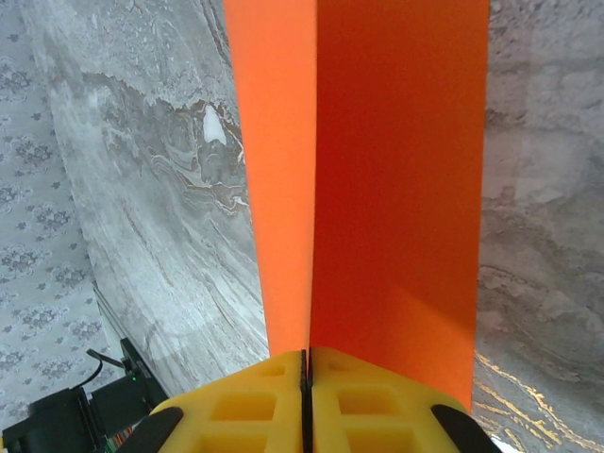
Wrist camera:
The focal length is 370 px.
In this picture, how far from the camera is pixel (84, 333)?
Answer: approximately 72.2 cm
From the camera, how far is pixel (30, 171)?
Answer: approximately 60.4 cm
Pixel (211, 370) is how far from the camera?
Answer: approximately 27.3 cm
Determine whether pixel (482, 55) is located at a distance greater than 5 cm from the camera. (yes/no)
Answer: yes
